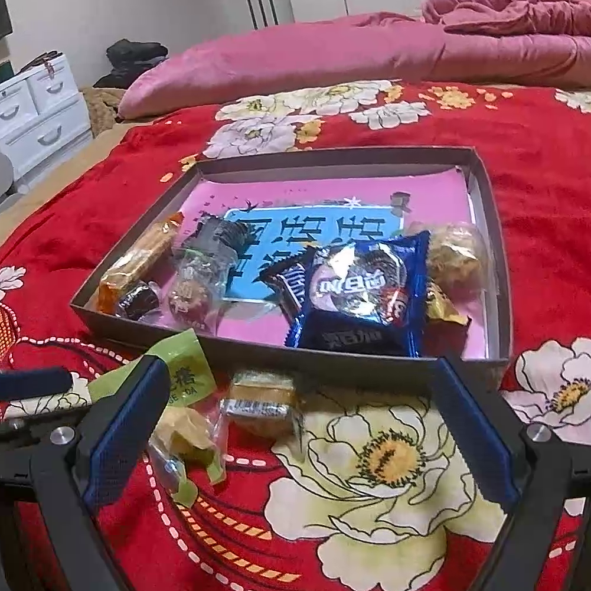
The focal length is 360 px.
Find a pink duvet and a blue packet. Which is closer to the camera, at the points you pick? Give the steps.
Pink duvet: pixel (482, 30), depth ≈ 54.7 cm
Blue packet: pixel (364, 302), depth ≈ 17.5 cm
Comparison: 17.5 < 54.7
Closer: blue packet
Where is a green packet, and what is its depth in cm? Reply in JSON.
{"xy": [190, 374], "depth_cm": 18.1}
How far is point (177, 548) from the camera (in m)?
0.124
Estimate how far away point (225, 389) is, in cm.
19.5
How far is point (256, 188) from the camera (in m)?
0.375
